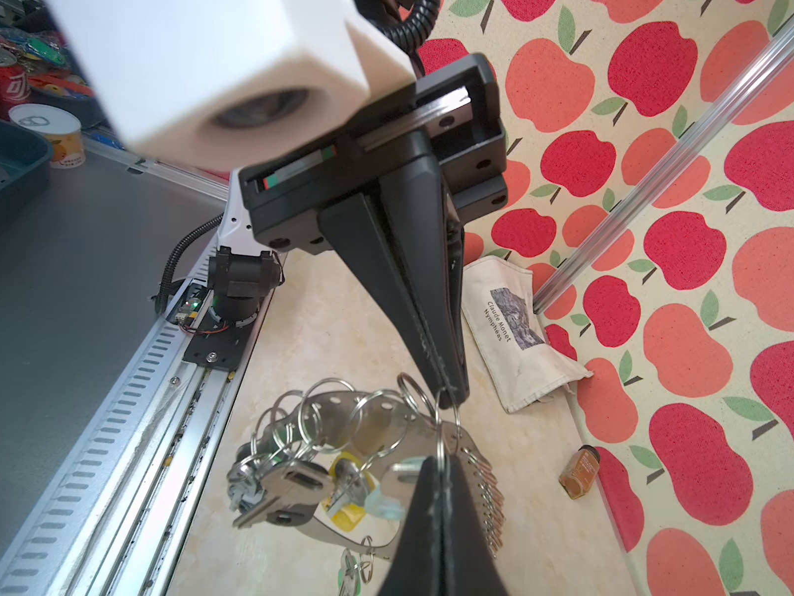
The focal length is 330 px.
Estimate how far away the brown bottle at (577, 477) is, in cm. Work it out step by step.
True size ≈ 10.7 cm
Edges: (568, 493), (595, 449)
Apparent size = √((595 − 568)² + (493 − 449)²) = 52 px
Distance from the camera = focal length × true size ÷ apparent size = 330 × 10.7 ÷ 52 = 67.9 cm
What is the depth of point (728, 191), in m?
0.679
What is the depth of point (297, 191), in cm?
12.2
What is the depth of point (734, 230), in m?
0.652
